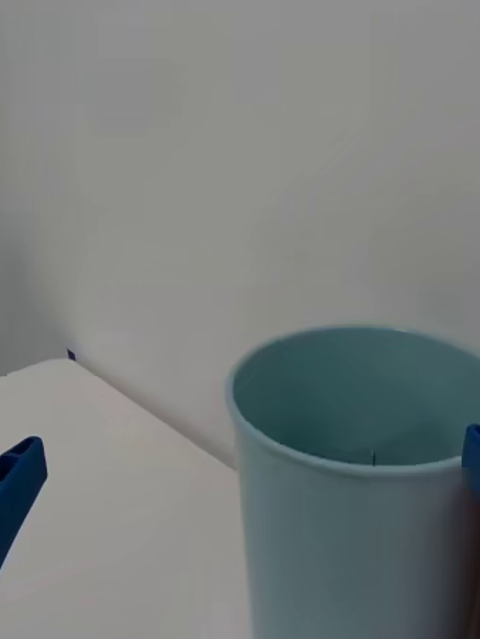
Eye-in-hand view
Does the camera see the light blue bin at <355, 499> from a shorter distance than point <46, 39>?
Yes
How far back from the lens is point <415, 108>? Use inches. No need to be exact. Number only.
14
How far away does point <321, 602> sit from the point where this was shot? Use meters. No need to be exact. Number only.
0.30
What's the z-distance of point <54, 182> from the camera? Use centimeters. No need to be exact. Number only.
78
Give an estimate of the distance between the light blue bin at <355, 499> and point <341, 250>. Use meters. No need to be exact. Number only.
0.21
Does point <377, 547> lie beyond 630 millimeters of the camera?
No
